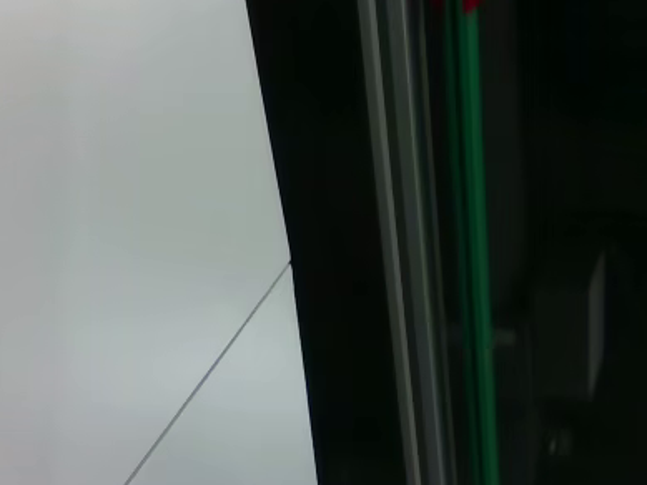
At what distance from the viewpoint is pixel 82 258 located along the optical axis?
72.1 centimetres

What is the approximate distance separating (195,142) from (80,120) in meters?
0.161

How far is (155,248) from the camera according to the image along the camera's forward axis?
0.810 metres

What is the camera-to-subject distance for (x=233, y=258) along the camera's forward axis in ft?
3.079

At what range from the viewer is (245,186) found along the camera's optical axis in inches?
37.14

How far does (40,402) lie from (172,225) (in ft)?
0.658

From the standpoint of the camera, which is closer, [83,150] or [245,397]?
[83,150]

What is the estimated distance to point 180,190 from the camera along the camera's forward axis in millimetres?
836

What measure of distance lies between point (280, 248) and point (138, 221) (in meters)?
0.267

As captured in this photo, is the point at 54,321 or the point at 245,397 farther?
the point at 245,397

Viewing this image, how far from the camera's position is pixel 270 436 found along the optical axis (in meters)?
1.063

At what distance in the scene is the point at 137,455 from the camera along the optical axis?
82.0 cm

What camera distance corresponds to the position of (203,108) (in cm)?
85.5

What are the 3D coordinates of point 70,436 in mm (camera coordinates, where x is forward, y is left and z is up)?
(732, 186, -143)

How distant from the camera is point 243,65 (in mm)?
912

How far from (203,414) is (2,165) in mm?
369

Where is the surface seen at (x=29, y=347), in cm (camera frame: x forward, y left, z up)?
(67.6, 20.0, -7.2)

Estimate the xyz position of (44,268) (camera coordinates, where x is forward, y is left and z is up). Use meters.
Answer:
(0.682, 0.191, -0.018)

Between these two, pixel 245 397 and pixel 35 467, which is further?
pixel 245 397

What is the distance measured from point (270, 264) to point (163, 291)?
0.658 feet

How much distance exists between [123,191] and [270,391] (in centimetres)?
36.5
